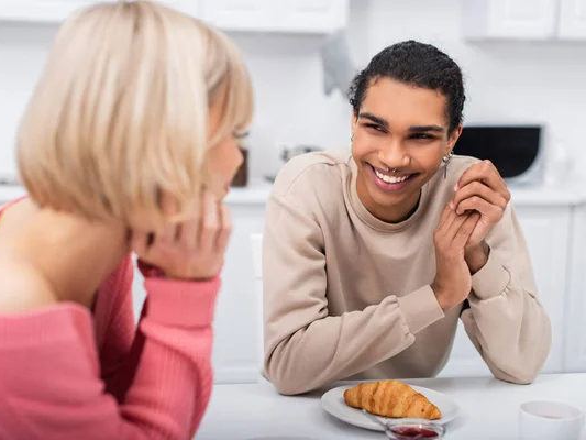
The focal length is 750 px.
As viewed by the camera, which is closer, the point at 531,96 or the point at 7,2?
the point at 7,2

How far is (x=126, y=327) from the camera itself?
3.75 feet

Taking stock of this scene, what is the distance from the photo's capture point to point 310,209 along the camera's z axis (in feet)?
4.84

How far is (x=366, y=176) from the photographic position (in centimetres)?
146

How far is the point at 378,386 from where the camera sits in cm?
111

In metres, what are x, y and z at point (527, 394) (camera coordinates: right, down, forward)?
(0.39, 0.29, 1.24)

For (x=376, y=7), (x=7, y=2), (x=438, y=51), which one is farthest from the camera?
(x=376, y=7)

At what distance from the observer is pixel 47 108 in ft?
2.53

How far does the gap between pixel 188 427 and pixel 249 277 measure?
199 cm

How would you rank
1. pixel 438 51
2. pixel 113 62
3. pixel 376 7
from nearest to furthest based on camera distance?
pixel 113 62
pixel 438 51
pixel 376 7

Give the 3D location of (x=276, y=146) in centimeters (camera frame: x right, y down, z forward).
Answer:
(-7, -33, 338)

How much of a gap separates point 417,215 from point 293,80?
1.97 metres

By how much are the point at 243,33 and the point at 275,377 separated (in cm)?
235

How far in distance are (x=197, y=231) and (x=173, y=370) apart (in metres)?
0.17

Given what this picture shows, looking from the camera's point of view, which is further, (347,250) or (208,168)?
(347,250)

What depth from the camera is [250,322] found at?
296 centimetres

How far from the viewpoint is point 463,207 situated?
4.51 ft

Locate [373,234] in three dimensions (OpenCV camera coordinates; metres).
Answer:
(0.16, 0.03, 1.52)

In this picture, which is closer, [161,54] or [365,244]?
[161,54]

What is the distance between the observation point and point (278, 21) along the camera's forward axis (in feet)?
9.75

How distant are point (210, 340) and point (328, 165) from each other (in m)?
0.70

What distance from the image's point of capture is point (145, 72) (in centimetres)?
77

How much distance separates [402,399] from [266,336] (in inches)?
14.2
